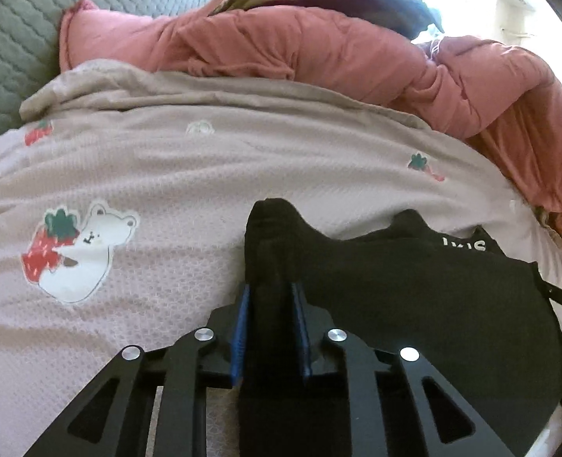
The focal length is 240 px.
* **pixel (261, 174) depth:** 19.7 centimetres
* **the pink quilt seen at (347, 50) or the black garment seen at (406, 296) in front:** the black garment
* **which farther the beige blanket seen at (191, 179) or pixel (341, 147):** pixel (341, 147)
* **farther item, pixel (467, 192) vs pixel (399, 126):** pixel (399, 126)
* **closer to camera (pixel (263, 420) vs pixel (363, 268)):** pixel (263, 420)
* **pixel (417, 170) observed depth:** 29.1 centimetres
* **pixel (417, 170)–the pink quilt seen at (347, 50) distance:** 22.5 centimetres
